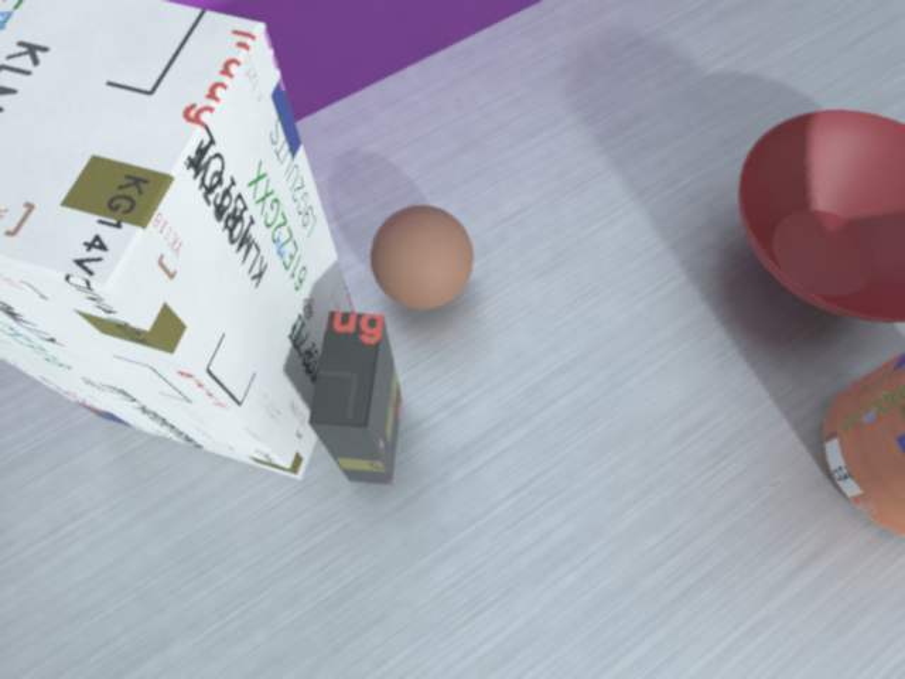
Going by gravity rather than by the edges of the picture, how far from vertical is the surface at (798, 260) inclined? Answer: roughly 90°
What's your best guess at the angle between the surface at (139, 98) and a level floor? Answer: roughly 0°
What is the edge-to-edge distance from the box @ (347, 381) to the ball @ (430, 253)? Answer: roughly 34mm
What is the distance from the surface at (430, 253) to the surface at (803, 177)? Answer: roughly 180mm
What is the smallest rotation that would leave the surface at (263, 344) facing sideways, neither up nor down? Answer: roughly 0°
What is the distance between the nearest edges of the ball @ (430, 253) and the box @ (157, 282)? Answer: roughly 14mm
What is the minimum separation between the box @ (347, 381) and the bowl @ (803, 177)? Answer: roughly 149mm
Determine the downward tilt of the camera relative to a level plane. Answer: roughly 66°
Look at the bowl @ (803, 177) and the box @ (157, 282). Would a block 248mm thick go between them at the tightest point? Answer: no
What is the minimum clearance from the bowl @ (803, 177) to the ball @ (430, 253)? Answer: roughly 109mm
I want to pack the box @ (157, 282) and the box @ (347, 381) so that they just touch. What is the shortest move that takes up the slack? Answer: roughly 11mm
